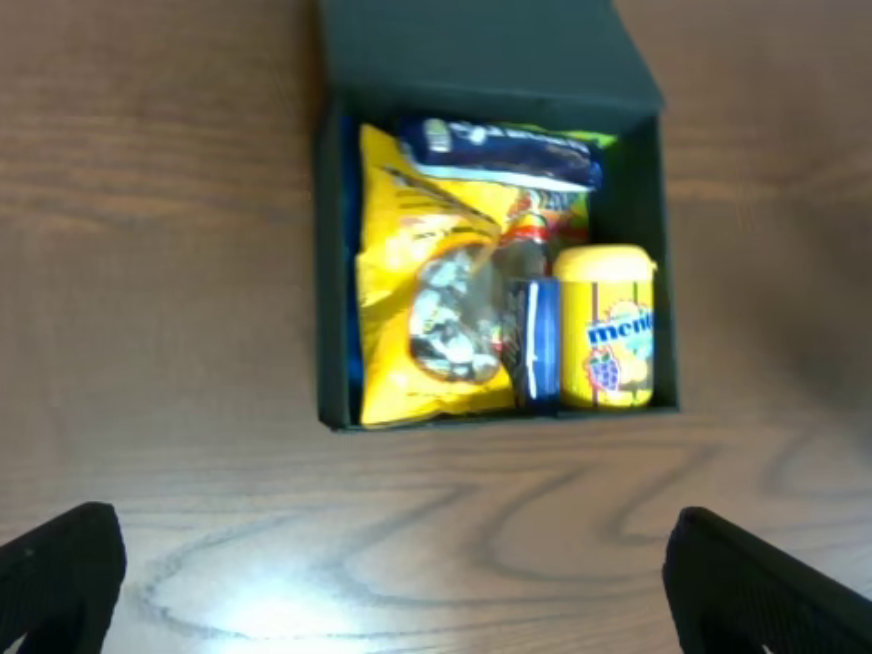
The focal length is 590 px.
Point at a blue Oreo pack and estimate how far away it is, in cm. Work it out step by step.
Position in the image: (455, 148)
Opposite edges: (497, 180), (503, 126)
Span in pixels = √((503 − 497)² + (180 − 126)²) = 54 px
True span ≈ 3.1 cm
Depth = focal length × true span / span in pixels = 590 × 3.1 / 54 = 33.9 cm
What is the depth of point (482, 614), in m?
0.378
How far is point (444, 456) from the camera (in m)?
0.381
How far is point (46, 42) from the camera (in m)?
0.346
